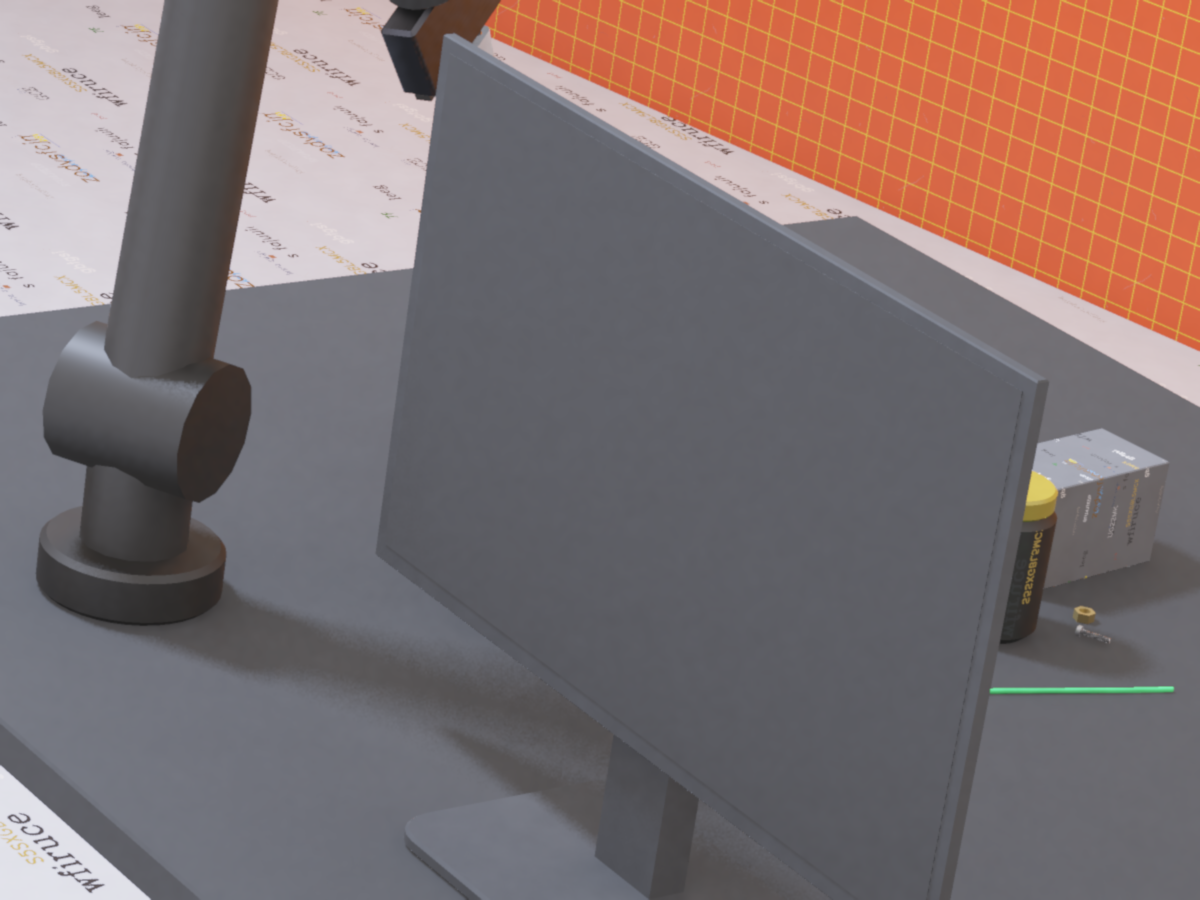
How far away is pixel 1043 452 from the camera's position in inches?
123.13

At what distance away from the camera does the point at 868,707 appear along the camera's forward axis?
2379mm

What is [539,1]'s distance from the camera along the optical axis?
6433 mm

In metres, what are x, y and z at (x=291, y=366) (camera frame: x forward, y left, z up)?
(3.288, 0.226, 0.061)

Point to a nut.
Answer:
(1084, 615)

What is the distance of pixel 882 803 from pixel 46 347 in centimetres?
106.8

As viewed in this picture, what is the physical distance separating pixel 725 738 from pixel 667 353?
0.706ft

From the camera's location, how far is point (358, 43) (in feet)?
21.01

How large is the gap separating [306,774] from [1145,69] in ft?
10.48

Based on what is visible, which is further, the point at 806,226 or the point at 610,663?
the point at 806,226

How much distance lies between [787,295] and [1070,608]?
74.3 centimetres

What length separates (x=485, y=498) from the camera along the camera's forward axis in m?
2.65

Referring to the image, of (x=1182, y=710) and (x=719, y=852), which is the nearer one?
(x=719, y=852)

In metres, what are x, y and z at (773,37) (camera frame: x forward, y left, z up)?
(6.126, -0.236, 0.562)

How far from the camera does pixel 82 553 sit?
2.85 meters

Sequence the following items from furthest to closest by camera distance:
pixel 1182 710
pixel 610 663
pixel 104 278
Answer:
pixel 104 278 > pixel 1182 710 > pixel 610 663

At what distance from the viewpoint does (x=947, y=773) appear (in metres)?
2.33

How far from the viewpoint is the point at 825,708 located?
7.905 feet
